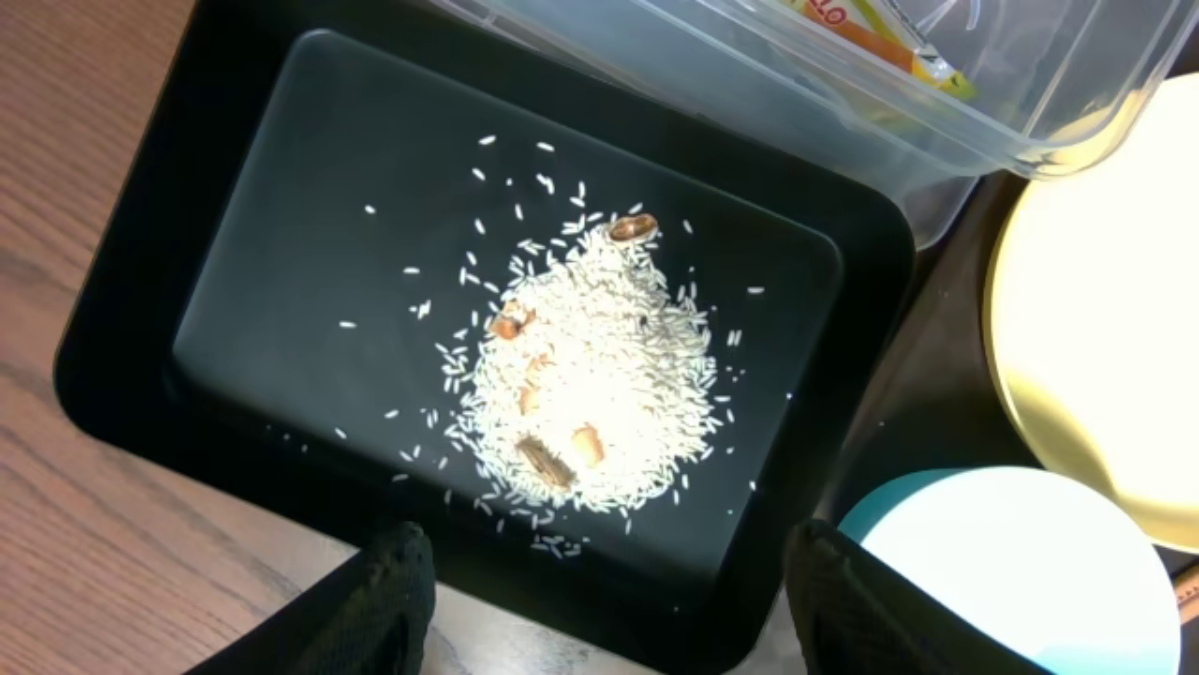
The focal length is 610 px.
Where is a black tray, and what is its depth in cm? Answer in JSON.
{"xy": [222, 394], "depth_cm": 25.5}
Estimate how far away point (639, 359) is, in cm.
24.7
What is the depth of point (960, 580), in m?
0.22
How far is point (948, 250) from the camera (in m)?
0.25
